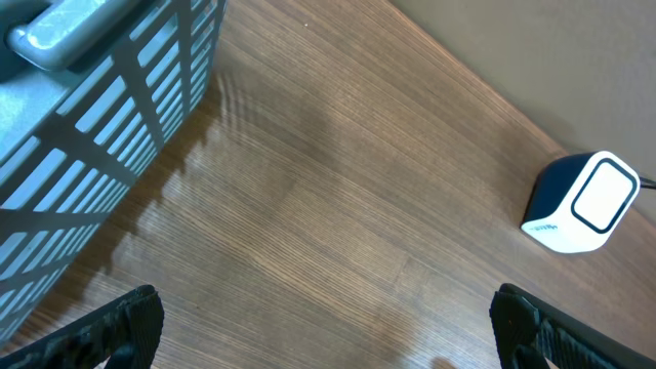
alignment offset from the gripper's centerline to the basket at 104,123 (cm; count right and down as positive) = (-10, -3)
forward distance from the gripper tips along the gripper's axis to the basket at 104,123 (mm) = 79
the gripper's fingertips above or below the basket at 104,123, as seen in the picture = below
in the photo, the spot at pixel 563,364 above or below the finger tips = below
